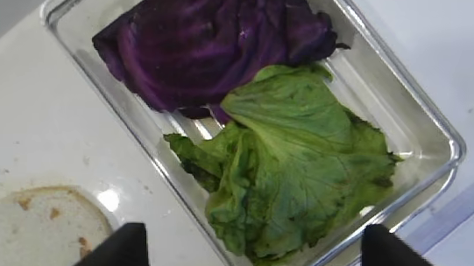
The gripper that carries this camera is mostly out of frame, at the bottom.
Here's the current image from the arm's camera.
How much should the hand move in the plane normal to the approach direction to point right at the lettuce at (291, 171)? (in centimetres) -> To center the lettuce at (291, 171) on the tool axis, the gripper moves 2.0 cm right and 2.8 cm down.
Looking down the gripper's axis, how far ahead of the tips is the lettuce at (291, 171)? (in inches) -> About 4.4 in, forward only.
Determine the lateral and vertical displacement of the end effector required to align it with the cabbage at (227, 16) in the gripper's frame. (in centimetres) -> It's 1.4 cm left and 5.1 cm up in the gripper's frame.
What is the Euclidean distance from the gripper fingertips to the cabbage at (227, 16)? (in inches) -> roughly 5.9 in
